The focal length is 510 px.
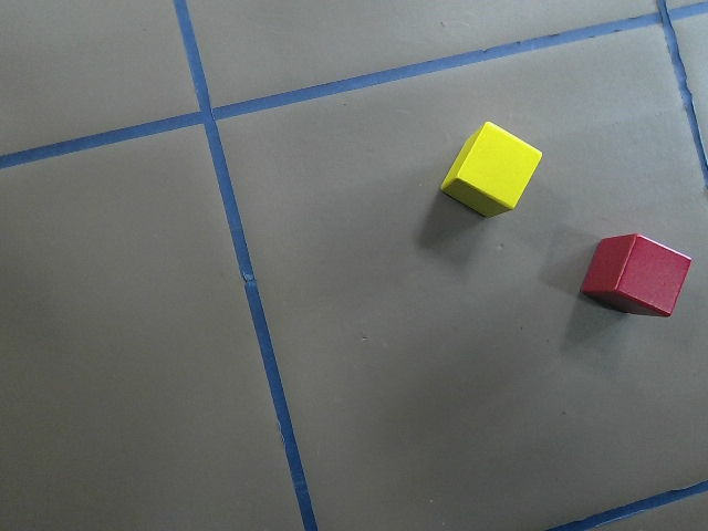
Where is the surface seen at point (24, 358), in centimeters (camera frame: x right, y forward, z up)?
(-25.2, 39.2, -6.9)

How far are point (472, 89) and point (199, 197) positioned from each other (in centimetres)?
24.1

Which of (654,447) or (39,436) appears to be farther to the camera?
(654,447)

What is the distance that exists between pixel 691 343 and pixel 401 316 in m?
0.250

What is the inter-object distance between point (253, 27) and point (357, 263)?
0.209 metres

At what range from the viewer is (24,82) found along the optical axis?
1.313 ft

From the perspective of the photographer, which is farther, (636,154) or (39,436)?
(636,154)

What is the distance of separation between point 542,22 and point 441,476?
387 mm

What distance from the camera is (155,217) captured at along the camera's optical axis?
0.404m

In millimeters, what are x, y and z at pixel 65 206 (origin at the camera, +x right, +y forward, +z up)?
(-224, 399, 48)

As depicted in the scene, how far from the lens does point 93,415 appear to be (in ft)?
1.292

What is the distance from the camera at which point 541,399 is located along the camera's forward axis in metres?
0.422

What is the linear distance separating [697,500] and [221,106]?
510 mm

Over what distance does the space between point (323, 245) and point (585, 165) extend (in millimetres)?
231

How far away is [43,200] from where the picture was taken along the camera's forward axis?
39.8 centimetres

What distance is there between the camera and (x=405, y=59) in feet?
1.395

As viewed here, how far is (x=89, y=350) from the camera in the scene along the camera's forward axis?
1.298 feet

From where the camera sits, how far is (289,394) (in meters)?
0.406

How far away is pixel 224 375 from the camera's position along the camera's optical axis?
1.322ft

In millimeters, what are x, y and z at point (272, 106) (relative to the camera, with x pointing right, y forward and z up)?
(-66, 415, 131)
